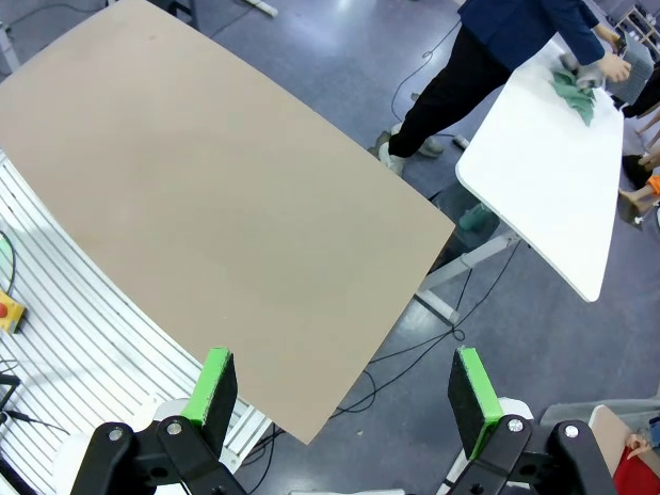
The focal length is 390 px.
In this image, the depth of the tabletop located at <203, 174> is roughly 0.776 m.
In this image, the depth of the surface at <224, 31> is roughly 2.083 m.
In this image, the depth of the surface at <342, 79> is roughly 2.149 m.
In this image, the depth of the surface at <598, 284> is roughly 0.988 m.
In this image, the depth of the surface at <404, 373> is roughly 1.664 m.
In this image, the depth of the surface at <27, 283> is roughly 0.722 m.
